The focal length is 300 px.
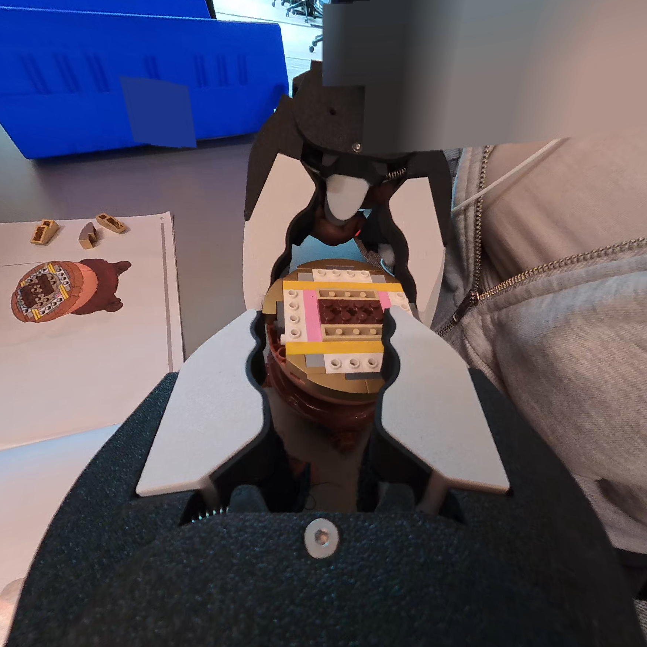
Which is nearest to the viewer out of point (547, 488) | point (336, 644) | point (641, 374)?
point (336, 644)

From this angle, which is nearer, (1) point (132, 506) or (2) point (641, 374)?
(1) point (132, 506)

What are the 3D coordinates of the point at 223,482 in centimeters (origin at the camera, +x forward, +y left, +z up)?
(6.4, 2.2, -3.5)

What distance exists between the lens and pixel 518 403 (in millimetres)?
180

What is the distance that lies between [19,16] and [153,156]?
0.411 feet

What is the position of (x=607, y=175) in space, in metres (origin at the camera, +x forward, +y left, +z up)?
(0.135, -0.125, 0.065)

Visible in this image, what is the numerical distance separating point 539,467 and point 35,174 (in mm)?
427

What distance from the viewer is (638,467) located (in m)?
0.122

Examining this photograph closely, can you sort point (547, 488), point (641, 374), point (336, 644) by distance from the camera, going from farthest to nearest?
point (641, 374), point (547, 488), point (336, 644)

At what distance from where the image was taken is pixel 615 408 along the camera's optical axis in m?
0.126

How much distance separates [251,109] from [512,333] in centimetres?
38.2

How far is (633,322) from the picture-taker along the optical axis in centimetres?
11.9

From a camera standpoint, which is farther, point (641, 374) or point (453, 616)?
point (641, 374)

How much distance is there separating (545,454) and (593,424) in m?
0.108

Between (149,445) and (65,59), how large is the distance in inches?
14.03

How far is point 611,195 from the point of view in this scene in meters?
0.133

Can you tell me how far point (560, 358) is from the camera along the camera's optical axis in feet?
0.468

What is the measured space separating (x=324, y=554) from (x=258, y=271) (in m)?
0.127

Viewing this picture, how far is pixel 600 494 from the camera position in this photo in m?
0.167

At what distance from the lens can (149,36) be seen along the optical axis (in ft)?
0.894

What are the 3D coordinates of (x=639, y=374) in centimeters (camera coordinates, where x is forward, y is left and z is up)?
(11.9, -12.6, -2.1)

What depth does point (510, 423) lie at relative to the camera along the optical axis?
0.073m
